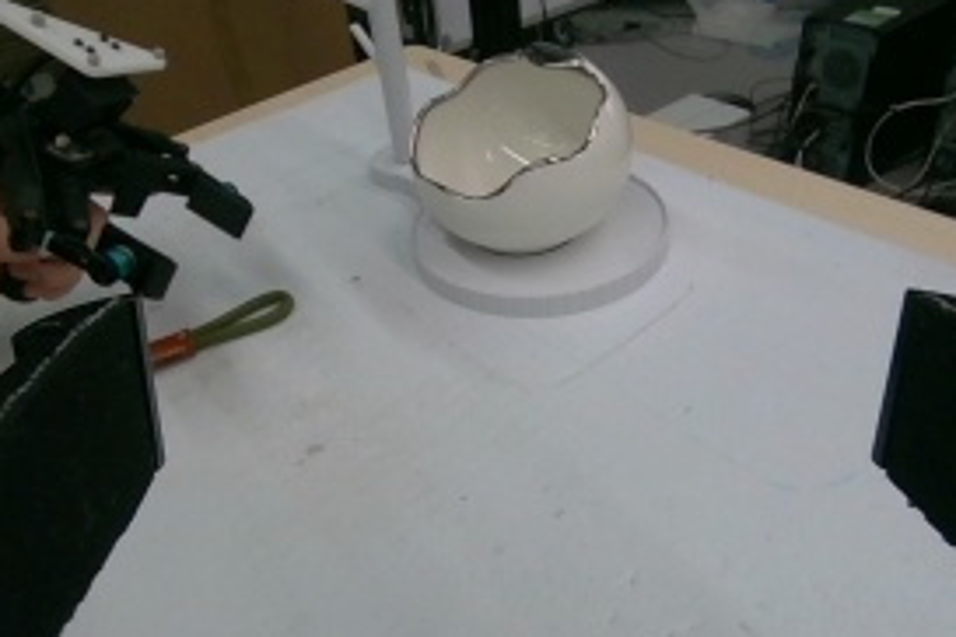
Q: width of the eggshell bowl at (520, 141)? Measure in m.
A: Approx. 0.134 m.
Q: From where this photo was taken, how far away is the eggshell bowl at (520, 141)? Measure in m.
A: Approx. 0.501 m.
